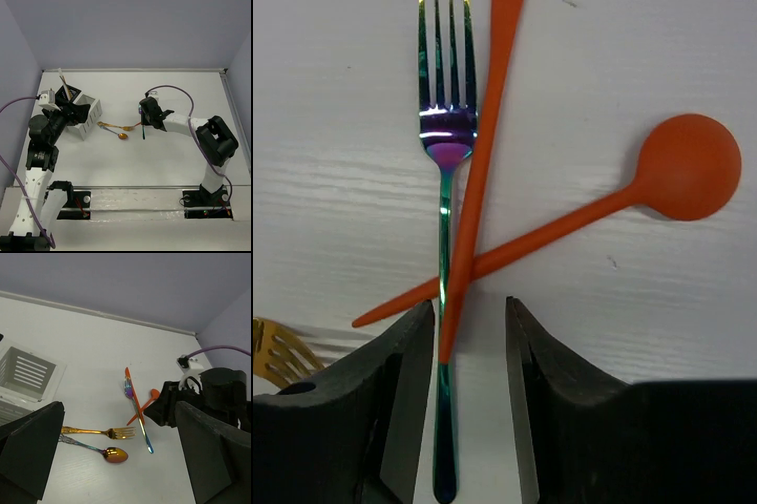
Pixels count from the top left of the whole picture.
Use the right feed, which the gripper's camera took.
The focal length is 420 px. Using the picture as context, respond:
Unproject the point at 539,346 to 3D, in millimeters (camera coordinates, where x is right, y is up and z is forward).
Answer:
(8, -22, 96)

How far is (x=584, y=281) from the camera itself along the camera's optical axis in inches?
6.98

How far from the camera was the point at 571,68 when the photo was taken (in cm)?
17.0

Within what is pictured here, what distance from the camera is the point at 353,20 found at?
17.0cm

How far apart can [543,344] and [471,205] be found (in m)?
0.084

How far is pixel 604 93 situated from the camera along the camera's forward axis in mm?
170

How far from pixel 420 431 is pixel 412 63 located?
0.142m

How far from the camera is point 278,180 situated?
0.580 feet

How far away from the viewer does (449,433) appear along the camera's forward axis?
183 mm

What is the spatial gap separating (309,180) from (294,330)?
0.068 meters

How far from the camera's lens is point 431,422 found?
185mm

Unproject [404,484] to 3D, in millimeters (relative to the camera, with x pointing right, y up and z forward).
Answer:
(-23, -53, 93)

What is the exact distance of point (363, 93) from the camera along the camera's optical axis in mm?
173

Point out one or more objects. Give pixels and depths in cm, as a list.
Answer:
- iridescent blue-green fork (443, 211): 17.2 cm
- orange-red spoon (687, 166): 16.3 cm
- orange-red stick (484, 157): 16.9 cm

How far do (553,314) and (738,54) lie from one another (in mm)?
128
